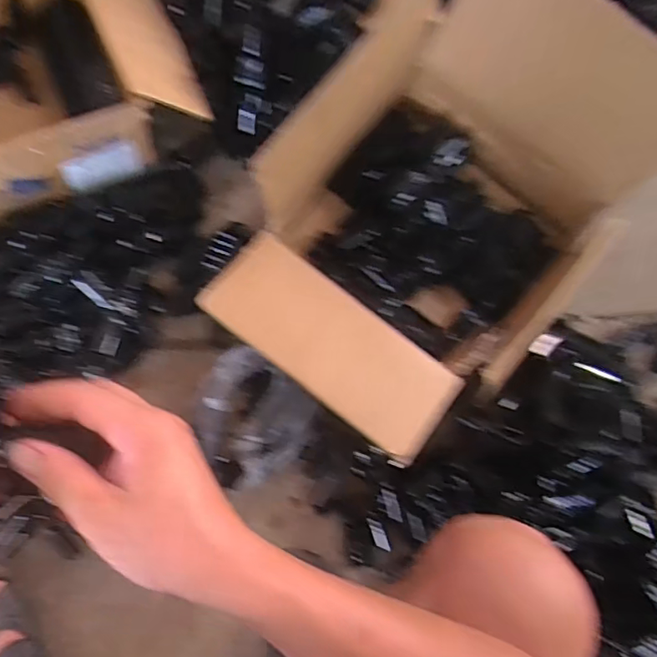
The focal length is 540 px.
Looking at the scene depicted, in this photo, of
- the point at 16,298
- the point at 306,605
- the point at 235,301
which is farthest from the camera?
the point at 16,298

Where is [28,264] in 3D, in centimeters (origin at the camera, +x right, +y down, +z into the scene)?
(-42.2, -9.0, 72.4)

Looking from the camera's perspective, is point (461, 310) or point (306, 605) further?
point (461, 310)

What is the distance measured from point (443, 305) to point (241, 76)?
441 mm

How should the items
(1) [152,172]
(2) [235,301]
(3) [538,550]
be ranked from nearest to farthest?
(3) [538,550]
(2) [235,301]
(1) [152,172]

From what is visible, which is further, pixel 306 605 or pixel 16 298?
pixel 16 298

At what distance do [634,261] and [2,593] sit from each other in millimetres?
1026

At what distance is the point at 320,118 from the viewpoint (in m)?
0.626

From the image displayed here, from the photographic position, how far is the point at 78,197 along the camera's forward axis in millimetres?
747

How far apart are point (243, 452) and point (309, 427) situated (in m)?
0.099

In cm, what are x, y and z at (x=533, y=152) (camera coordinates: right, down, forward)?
(26.7, -22.7, 83.0)

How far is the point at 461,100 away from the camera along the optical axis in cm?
81.6

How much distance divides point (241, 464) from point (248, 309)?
8.42 inches

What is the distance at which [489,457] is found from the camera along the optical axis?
715 mm

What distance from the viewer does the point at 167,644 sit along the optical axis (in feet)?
2.119

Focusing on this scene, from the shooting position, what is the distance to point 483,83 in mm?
800

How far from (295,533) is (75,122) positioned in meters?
0.610

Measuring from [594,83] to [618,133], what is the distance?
0.221 ft

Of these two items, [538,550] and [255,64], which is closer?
[538,550]

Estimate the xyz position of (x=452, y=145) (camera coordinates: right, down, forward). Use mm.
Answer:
(157, -237, 814)

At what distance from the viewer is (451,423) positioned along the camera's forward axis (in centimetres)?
74.4

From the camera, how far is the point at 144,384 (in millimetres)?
735

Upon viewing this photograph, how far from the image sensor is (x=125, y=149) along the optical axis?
77.0cm
